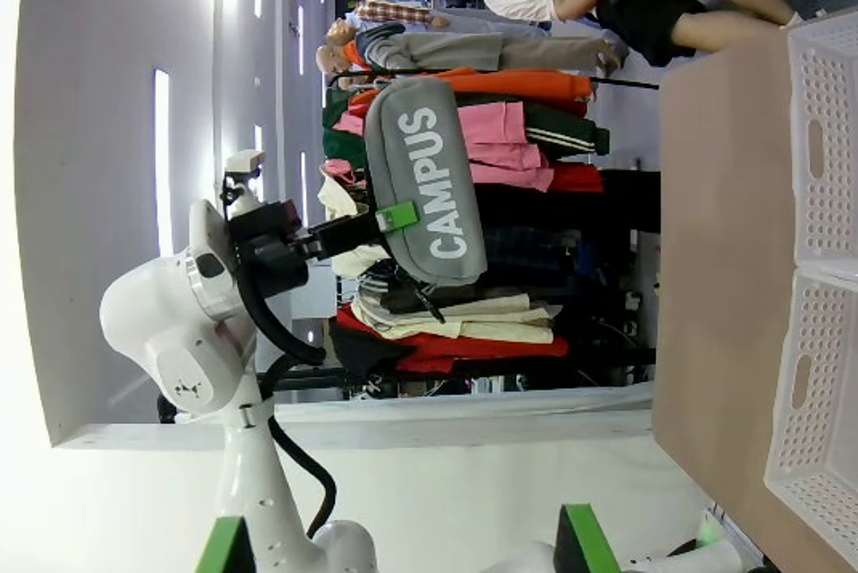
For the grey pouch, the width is 9.4 cm.
